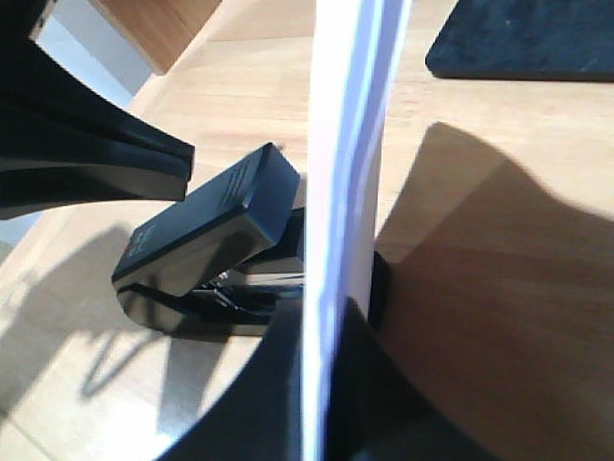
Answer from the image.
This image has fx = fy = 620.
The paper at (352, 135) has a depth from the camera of 8.2 centimetres.
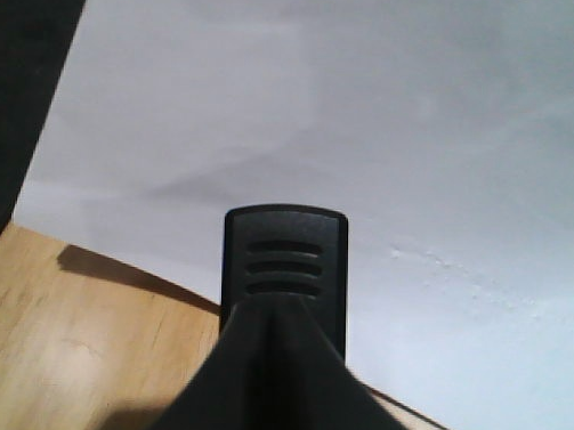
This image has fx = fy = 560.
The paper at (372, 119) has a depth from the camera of 25.7 centimetres.
